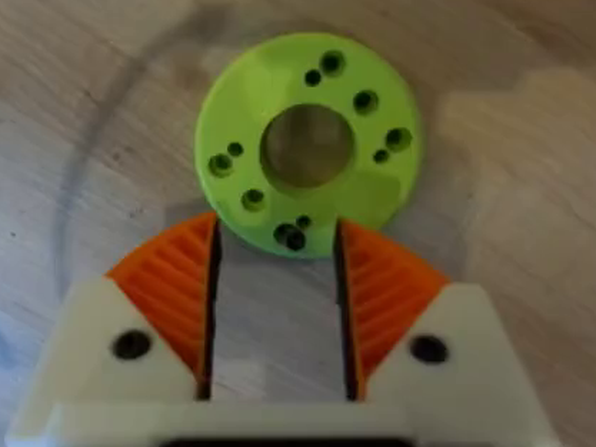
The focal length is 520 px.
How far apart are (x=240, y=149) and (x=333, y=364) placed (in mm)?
117

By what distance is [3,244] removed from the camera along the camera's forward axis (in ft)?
0.768

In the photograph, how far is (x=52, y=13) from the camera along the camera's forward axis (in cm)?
20.5

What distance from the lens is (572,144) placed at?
23.0 cm

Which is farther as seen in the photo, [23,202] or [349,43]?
[23,202]

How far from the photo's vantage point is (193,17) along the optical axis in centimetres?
20.8

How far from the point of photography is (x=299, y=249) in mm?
219

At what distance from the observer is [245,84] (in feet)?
0.652

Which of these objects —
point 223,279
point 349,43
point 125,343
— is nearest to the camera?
point 125,343

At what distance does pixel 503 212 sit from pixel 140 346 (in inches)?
6.64

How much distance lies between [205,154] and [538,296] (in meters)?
0.167

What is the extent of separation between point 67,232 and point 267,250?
9.4 centimetres

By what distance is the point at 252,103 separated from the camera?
20.1 cm

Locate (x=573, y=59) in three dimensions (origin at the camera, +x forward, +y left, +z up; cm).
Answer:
(21.9, -11.2, 6.7)

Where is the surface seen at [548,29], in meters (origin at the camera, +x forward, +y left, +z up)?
(0.215, -0.101, 0.079)

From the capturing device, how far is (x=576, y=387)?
0.267m

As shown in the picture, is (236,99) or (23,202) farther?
(23,202)

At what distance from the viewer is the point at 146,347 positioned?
0.145 metres

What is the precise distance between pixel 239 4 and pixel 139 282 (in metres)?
0.117

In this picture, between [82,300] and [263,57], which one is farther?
[263,57]

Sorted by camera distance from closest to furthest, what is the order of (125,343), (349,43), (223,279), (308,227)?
(125,343) < (349,43) < (308,227) < (223,279)

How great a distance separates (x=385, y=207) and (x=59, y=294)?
156 millimetres

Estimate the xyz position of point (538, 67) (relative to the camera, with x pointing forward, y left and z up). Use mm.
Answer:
(220, -98, 64)
